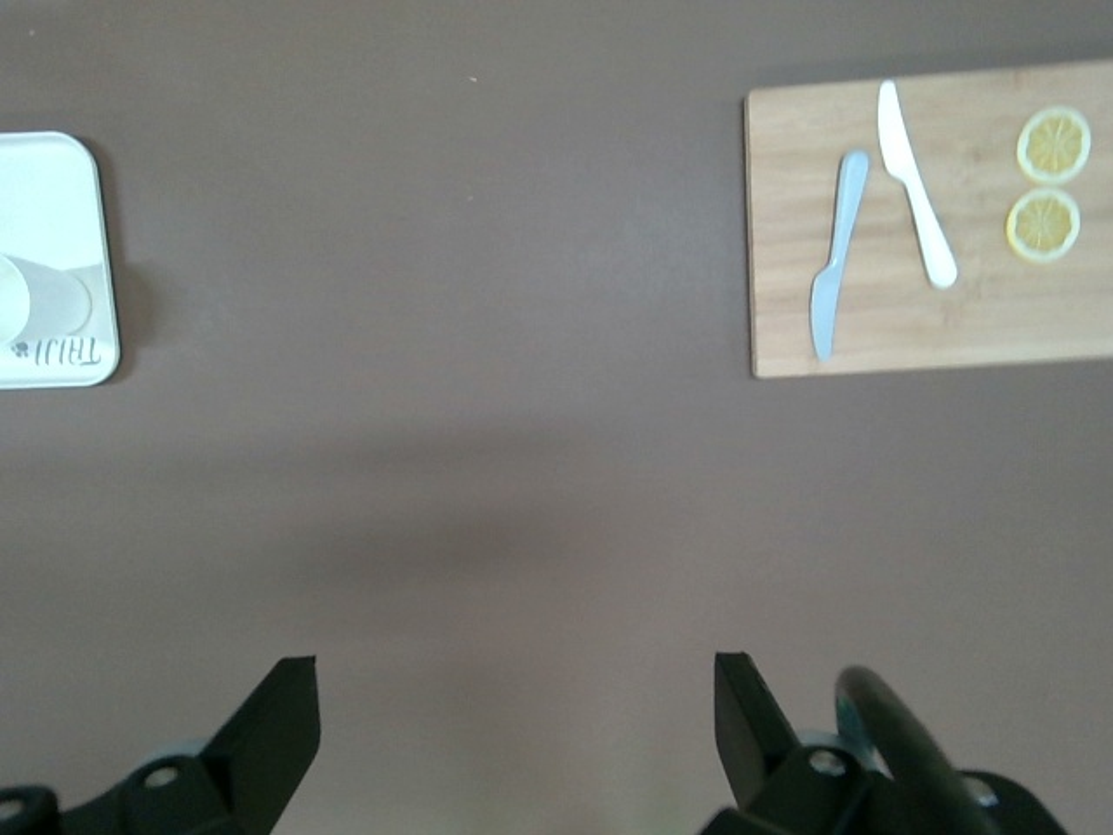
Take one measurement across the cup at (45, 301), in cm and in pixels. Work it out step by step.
True size ~ 5.9 cm
Edge pixels: (45, 267), (45, 336)
Size in pixels = 336 - 267 = 69 px
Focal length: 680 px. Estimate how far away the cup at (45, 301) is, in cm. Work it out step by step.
Distance = focal length * true size / size in pixels = 680 * 5.9 / 69 = 58.1 cm
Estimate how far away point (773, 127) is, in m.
0.563
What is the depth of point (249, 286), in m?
0.603
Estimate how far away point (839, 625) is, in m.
0.624
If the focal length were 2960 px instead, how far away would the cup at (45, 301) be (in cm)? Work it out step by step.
Distance = focal length * true size / size in pixels = 2960 * 5.9 / 69 = 253.1 cm
